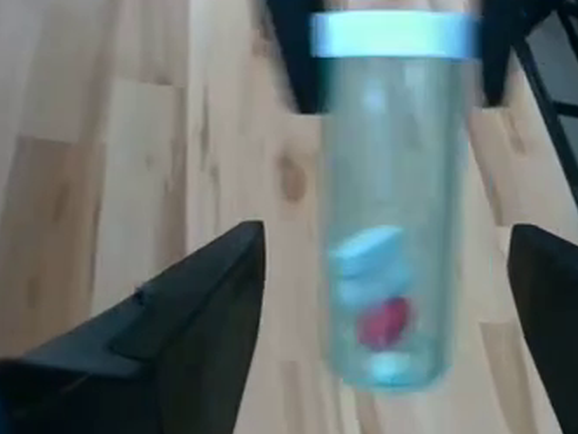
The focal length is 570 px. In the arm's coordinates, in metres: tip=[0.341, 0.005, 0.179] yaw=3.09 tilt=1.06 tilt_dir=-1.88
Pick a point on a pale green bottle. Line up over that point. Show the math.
Pale green bottle: pixel (392, 211)
Where the gripper would land: (398, 251)
Error right in the image ~ -0.010 m
Error up in the image ~ -0.002 m
Image right, in the arm's axes = (cos(yaw), sin(yaw)) = (cos(3.09), sin(3.09)) = (-0.999, 0.052)
Image up, in the arm's axes = (-sin(yaw), cos(yaw)) = (-0.052, -0.999)
Move = error right * image right + error up * image up = -0.010 * (-0.999, 0.052) + (-0.002) * (-0.052, -0.999) = (0.010, 0.001) m
Target = tip + move = (0.341, 0.005) + (0.010, 0.001) = (0.351, 0.006) m
Distance to move = sqrt(0.010**2 + 0.001**2) = 0.010 m
Lined up already (within 0.02 m)? 0.010 < 0.02, so yes
